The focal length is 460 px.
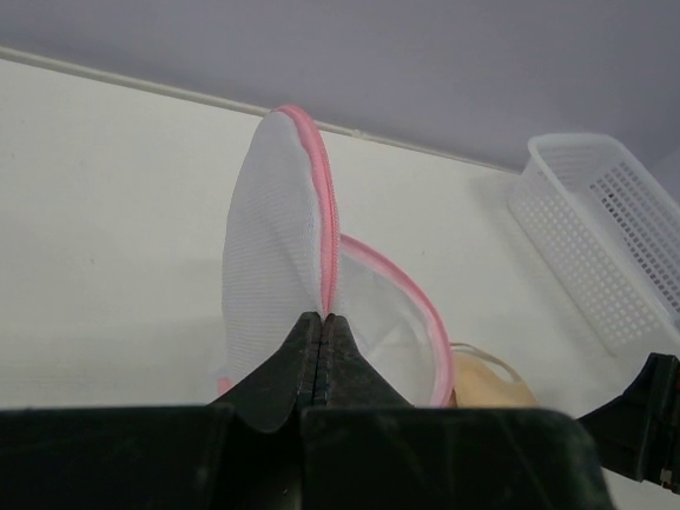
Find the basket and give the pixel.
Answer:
(612, 237)

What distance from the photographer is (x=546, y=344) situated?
571 millimetres

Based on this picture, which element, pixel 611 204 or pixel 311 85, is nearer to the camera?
pixel 311 85

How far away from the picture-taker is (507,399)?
45.0 centimetres

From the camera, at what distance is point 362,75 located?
604 millimetres

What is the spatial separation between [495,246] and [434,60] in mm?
261

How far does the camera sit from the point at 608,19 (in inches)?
22.78

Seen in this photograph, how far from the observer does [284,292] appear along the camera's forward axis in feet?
0.520

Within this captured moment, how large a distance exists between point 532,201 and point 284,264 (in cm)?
58.4

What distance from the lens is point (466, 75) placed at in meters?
0.624

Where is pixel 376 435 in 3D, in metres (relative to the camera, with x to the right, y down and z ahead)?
(0.003, 0.013, 0.032)

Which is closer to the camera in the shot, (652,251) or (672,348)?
(672,348)

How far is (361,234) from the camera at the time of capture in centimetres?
55.1

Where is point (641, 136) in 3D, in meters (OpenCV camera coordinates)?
(0.504, -0.199, 0.768)

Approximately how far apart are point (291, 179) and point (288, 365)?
7.6 centimetres

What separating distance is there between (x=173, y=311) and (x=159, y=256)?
0.194 ft

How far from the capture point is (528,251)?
0.667m

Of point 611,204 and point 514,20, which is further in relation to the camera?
point 611,204
